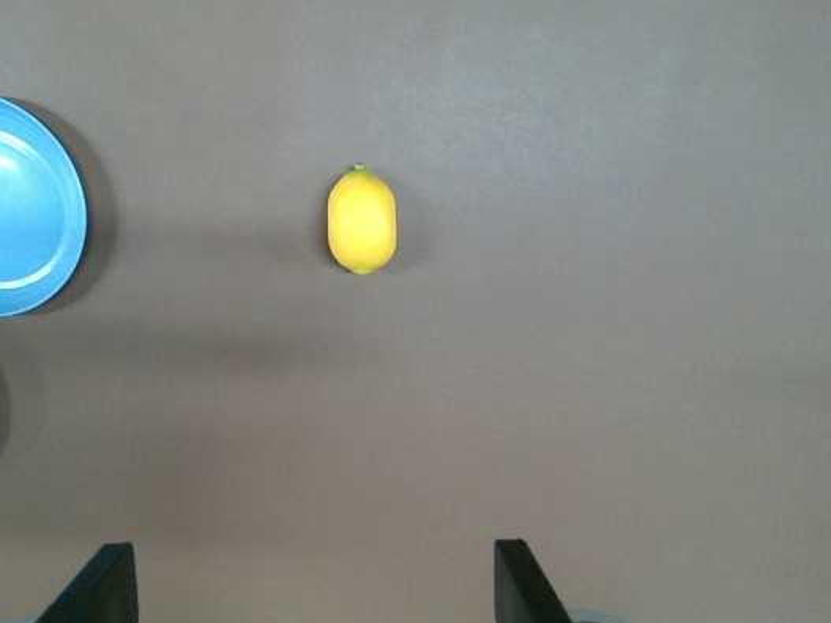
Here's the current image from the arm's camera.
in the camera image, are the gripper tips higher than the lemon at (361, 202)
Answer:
No.
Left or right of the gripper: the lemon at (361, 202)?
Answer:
Easy: right.
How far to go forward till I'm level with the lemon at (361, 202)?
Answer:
Approx. 351 millimeters.
